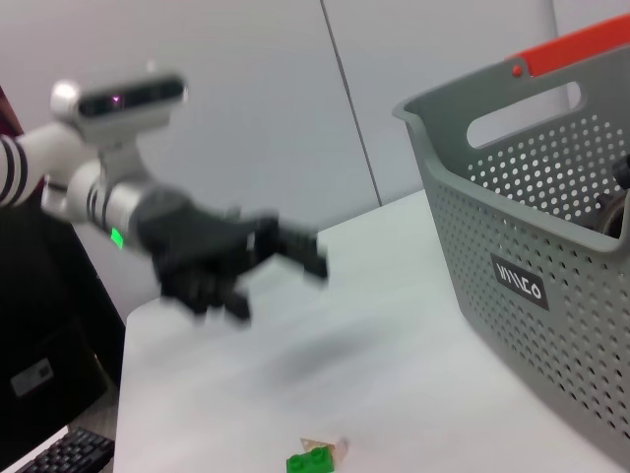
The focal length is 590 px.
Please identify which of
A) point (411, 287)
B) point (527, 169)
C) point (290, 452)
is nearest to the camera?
point (290, 452)

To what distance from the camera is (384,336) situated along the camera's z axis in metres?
0.554

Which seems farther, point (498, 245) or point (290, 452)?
point (290, 452)

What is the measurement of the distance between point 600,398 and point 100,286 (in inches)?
28.07

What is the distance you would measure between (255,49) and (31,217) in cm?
35.1

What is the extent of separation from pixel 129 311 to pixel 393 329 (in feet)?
1.421

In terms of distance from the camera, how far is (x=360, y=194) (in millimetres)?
861

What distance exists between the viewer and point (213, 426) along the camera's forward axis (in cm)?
51.4

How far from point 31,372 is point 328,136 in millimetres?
498

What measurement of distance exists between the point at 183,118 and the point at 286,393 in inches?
16.27

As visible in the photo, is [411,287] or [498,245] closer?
[498,245]

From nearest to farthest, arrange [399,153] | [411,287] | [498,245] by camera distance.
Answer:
[498,245], [411,287], [399,153]

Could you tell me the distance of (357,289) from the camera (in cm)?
65.7

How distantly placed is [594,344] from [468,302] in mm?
173

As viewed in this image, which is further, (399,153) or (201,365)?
(399,153)

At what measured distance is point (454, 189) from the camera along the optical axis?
0.387m

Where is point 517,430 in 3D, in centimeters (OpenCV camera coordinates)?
(13.1, 12.7, 40.1)

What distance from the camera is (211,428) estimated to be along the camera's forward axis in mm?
513

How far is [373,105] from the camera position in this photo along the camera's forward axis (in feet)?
2.717

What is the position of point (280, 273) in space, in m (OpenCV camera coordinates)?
(-0.053, 0.044, 0.765)

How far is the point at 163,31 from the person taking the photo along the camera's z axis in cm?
73.9

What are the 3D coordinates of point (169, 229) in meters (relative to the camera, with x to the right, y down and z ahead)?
(-0.116, -0.008, 0.460)

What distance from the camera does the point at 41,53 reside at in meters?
0.717
